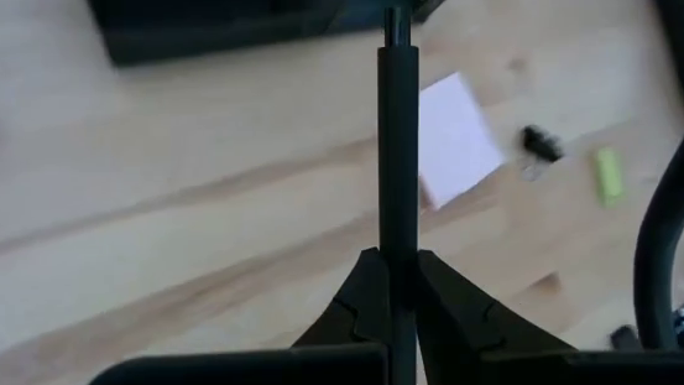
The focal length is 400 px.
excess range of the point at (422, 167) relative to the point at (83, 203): 66 millimetres
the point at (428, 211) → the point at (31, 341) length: 226 millimetres
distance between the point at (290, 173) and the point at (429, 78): 127 millimetres
